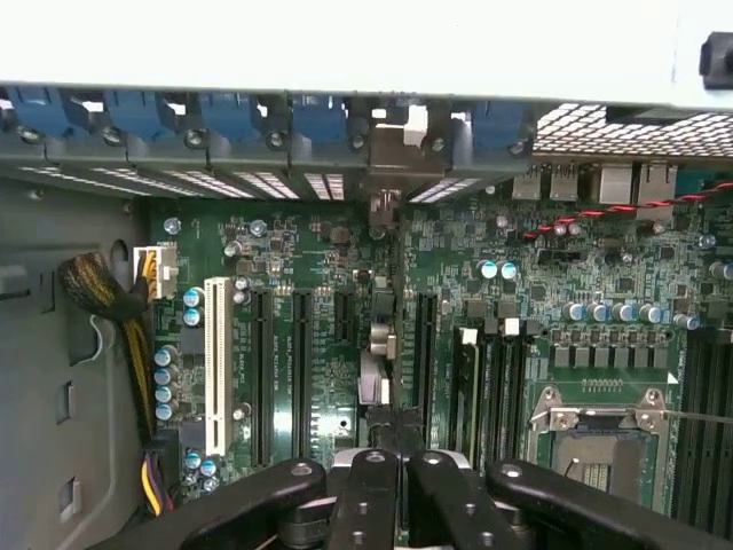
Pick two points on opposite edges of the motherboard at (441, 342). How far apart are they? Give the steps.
Actual span: about 27.5 cm
Opposite edges: (154, 334), (686, 350)
Span in the image = sqrt((686 - 154)^2 + (350 - 334)^2) = 532 px
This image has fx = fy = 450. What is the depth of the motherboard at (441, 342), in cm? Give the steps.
Distance from the camera = focal length * actual span / span in the image = 450 * 27.5 / 532 = 23.3 cm
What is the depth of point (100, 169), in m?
0.127
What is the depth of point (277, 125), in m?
0.111
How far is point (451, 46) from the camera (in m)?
0.072
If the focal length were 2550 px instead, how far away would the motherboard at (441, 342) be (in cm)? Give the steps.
Distance from the camera = focal length * actual span / span in the image = 2550 * 27.5 / 532 = 131.8 cm
